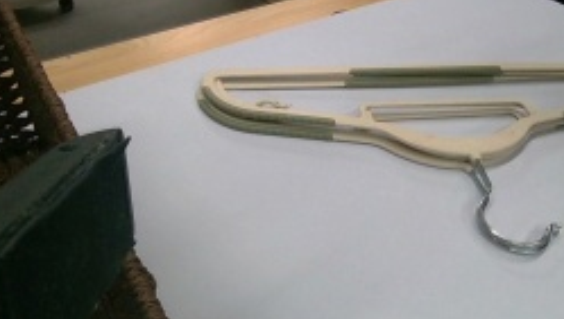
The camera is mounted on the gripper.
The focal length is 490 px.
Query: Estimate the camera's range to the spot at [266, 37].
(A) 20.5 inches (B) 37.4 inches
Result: (A) 20.5 inches
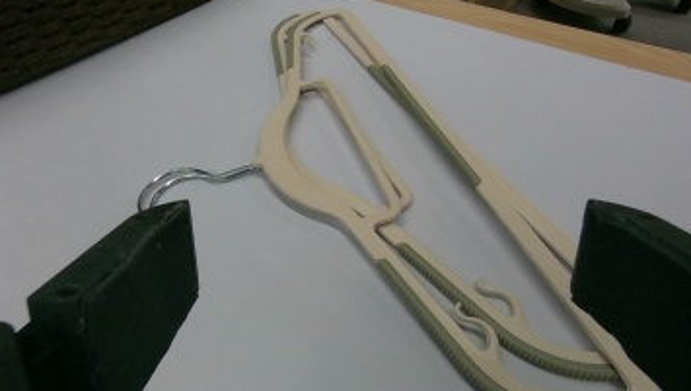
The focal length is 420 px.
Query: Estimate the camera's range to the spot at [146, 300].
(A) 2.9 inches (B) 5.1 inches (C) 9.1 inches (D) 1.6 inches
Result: (A) 2.9 inches
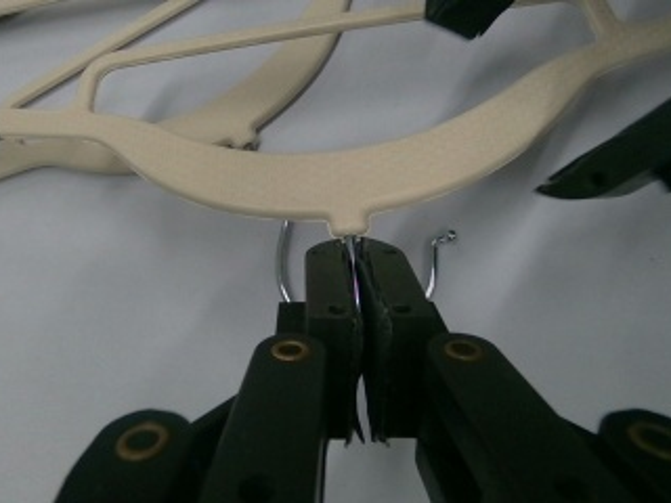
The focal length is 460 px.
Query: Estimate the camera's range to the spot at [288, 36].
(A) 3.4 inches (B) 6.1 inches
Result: (B) 6.1 inches
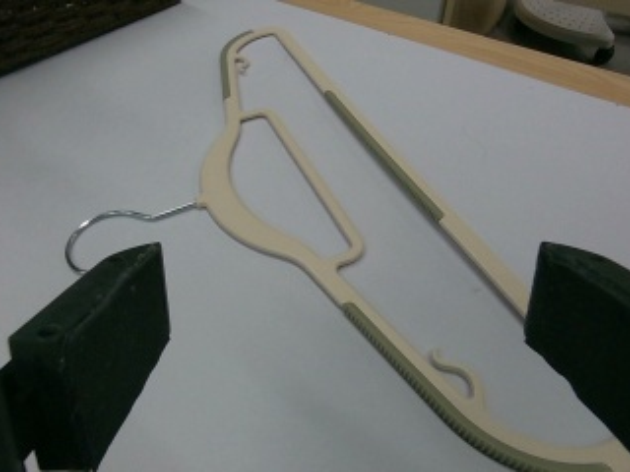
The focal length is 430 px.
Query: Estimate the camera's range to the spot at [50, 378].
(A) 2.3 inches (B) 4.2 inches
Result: (A) 2.3 inches
